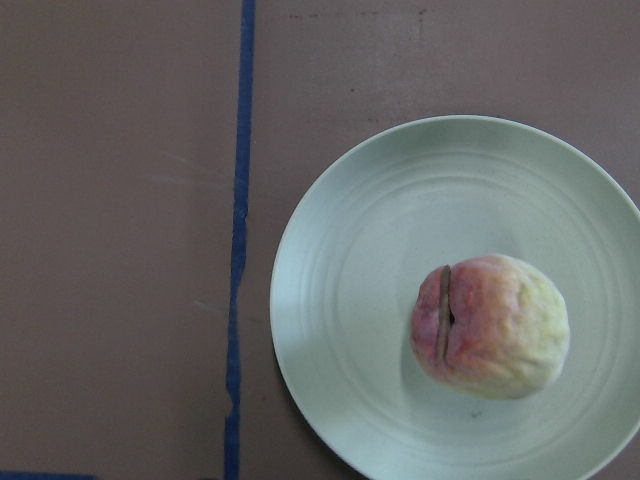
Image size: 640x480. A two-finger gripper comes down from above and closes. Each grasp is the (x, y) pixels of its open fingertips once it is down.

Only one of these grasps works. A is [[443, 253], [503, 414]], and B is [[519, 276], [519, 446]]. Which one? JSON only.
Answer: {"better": "A", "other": "finger_hits_object"}

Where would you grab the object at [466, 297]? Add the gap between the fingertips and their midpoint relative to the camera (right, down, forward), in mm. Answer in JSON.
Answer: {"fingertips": [[468, 411], [489, 242]], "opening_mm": 90, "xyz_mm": [84, 46, 247]}

